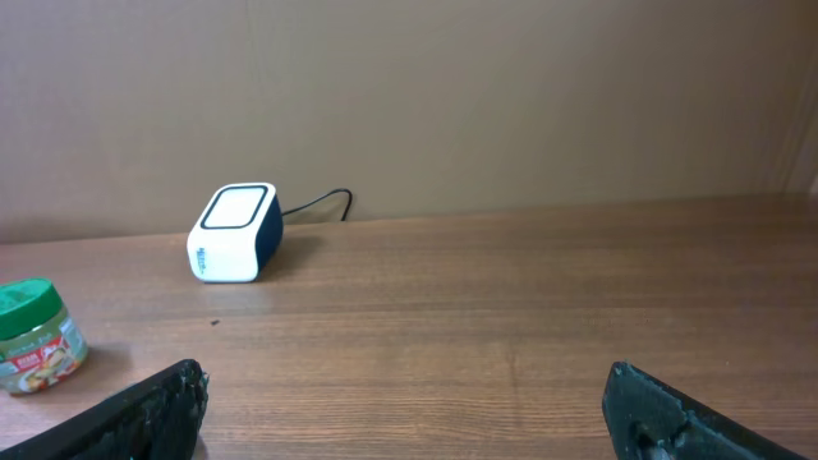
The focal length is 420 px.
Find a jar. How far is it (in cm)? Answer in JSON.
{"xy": [44, 349], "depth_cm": 35.7}
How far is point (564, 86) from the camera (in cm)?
55.5
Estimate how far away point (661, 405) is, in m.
0.075
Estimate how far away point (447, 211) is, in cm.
64.3
